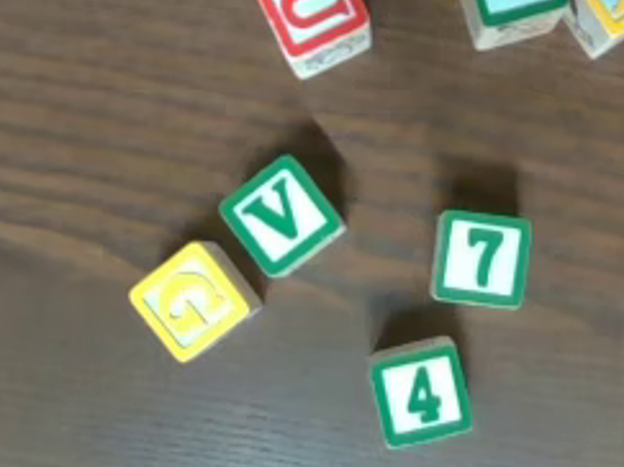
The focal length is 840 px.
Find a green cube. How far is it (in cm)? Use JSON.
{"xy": [484, 242], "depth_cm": 27.6}
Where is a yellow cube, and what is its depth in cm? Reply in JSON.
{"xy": [193, 301], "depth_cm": 27.7}
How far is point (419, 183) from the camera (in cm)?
30.5
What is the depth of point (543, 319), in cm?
30.8
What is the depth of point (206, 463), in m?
0.310
